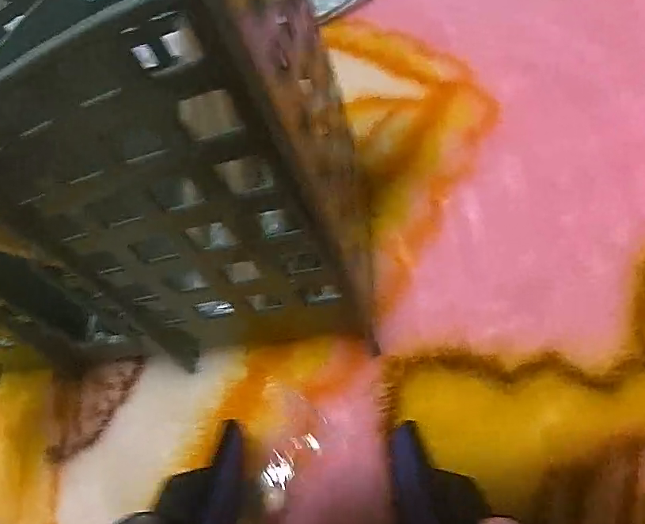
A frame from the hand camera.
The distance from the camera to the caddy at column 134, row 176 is 8 centimetres.
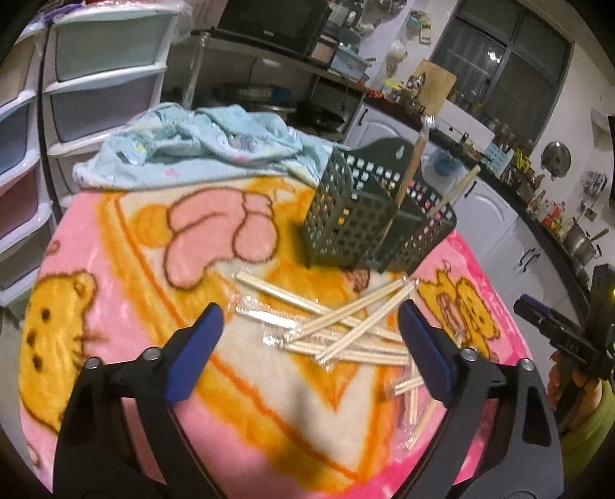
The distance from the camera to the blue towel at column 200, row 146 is 33 centimetres.
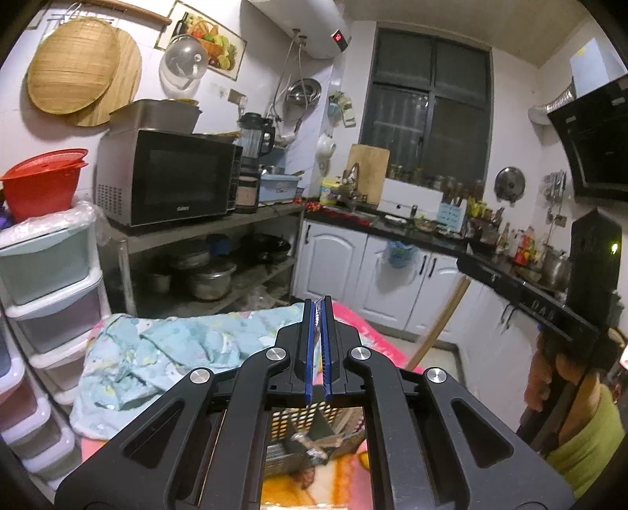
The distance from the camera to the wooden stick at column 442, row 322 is 19 centimetres.
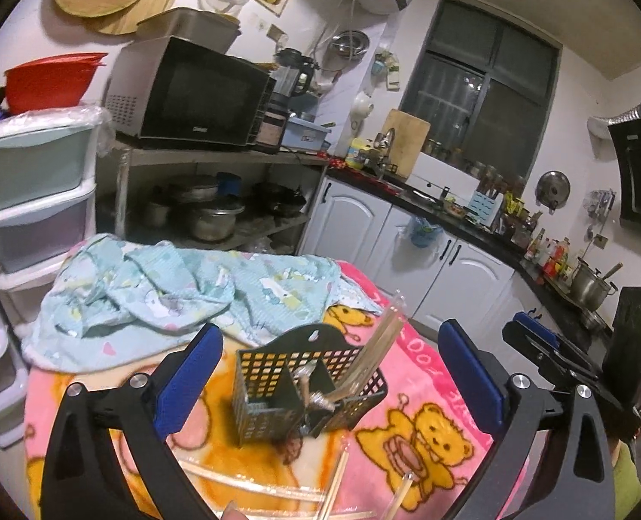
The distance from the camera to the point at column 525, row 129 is 139 centimetres.
